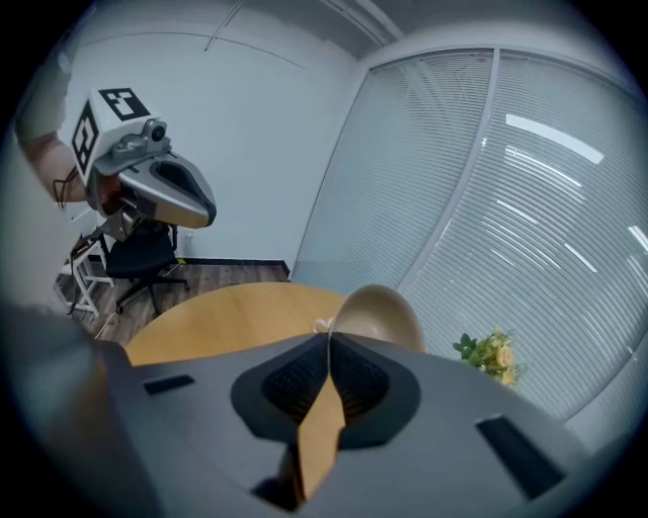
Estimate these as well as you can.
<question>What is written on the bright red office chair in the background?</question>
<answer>The office chair in the background is black rather than red, and no writing is visible on it.</answer>
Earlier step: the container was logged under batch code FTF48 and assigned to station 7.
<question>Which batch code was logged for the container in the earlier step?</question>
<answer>FTF48</answer>
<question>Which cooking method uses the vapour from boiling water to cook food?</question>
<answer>Steaming</answer>
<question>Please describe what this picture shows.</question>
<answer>A gripper holds a beige bowl-like object near a round wooden table, while a person on the left holds another gripper device bearing black-and-white markers and yellow flowers appear on the right.</answer>
<question>Let me know how far beyond point x=408, y=226 the white wall at pixel x=254, y=151 sits along the viewing direction.</question>
<answer>0.326 m</answer>
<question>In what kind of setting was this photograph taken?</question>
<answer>It was taken in an indoor room that resembles an office, with closed blinds behind glass panels.</answer>
